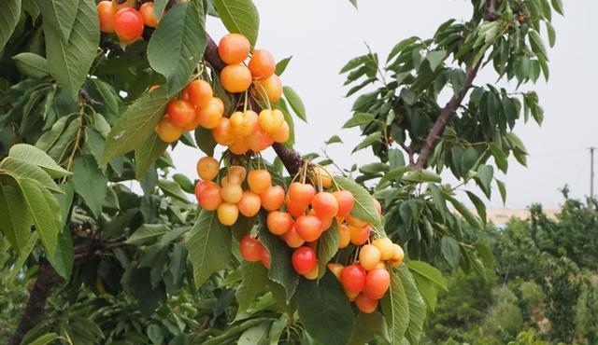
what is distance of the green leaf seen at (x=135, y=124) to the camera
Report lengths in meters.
0.708 m.

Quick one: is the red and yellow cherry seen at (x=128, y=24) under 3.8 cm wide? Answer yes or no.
Yes.

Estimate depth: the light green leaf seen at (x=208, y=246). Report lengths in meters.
0.764 m.

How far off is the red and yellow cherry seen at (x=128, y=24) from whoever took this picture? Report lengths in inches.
27.7 in.

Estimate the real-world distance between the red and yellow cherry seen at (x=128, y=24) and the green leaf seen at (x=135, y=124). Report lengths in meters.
0.068 m.

